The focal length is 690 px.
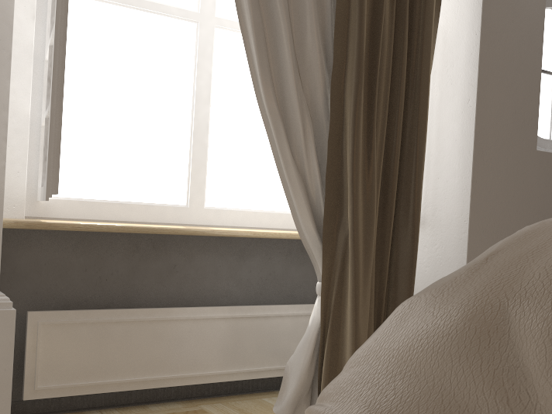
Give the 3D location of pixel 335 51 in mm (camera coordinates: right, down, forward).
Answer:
(229, -596, 2649)

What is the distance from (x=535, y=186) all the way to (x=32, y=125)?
2232 mm

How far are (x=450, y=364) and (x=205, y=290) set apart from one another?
2906mm

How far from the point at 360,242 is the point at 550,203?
43.9 inches

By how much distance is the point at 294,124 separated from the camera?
2.64 m

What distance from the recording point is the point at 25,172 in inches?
112

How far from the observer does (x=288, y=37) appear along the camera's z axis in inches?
102

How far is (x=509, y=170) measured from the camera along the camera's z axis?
3015 mm

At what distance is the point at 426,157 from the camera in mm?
3137

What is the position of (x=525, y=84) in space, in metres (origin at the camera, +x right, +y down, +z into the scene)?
(1.12, -0.55, 3.06)

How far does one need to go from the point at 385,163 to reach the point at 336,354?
805mm

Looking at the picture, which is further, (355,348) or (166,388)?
(166,388)

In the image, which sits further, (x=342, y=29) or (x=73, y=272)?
(x=73, y=272)

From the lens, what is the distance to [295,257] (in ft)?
11.5

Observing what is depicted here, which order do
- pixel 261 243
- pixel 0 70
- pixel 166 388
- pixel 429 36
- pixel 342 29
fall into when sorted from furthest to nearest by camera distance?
pixel 261 243
pixel 166 388
pixel 429 36
pixel 342 29
pixel 0 70

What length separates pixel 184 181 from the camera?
11.0ft

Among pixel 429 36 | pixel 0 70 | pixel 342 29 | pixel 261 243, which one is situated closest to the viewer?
pixel 0 70

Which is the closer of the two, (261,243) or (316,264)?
(316,264)

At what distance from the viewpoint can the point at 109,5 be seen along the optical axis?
3148 millimetres

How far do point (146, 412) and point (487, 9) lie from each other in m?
2.26

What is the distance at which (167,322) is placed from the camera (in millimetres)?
3039

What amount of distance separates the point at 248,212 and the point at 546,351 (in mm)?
3140

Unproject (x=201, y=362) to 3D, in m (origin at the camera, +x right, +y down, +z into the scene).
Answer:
(-0.34, 0.71, 3.13)
